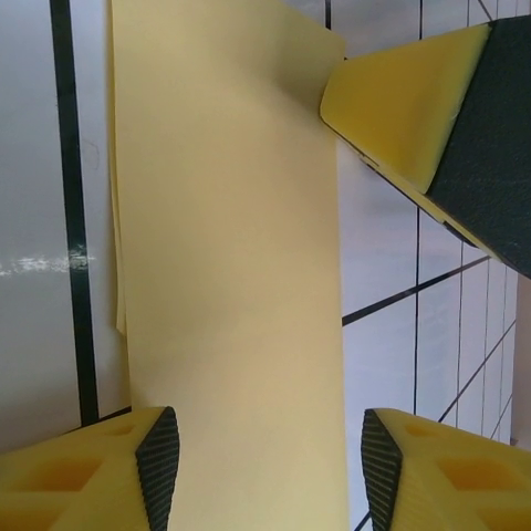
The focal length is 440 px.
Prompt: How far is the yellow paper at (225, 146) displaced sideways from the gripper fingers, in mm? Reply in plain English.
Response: Approximately 12 mm to the left.

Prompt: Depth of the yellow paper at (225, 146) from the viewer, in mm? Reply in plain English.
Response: Looks like 116 mm.

